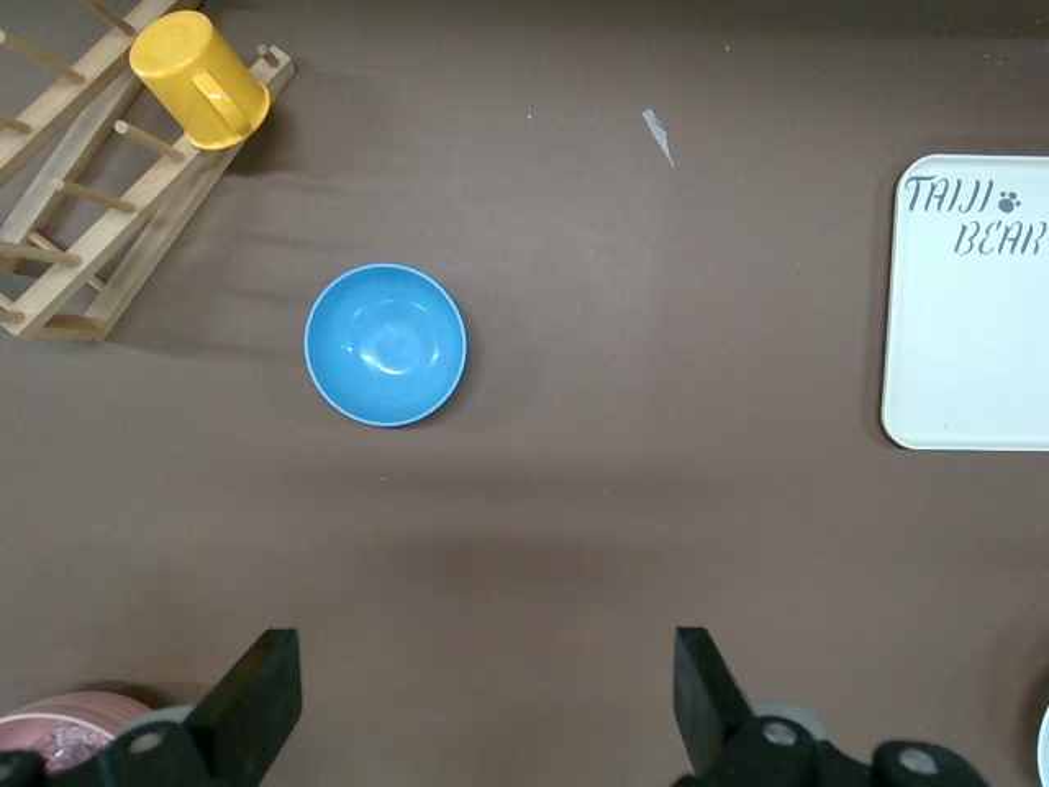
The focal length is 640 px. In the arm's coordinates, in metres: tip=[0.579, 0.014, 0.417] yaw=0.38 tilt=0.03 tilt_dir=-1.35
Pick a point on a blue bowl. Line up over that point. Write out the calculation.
Blue bowl: pixel (384, 343)
Spot straight below the gripper: (521, 413)
Error right in the image ≈ -0.120 m
Error up in the image ≈ 0.067 m
Image right, in the arm's axes = (cos(yaw), sin(yaw)) = (cos(0.38), sin(0.38)) = (0.929, 0.371)
Image up, in the arm's axes = (-sin(yaw), cos(yaw)) = (-0.371, 0.929)
Move = error right × image right + error up × image up = -0.120 × (0.929, 0.371) + 0.067 × (-0.371, 0.929) = (-0.136, 0.018) m
Target = tip + move = (0.579, 0.014) + (-0.136, 0.018) = (0.443, 0.032) m
Length of the move = √((-0.136)² + 0.018²) = 0.137 m
Lined up before the move (within 0.02 m)? 0.137 ≥ 0.02, so no
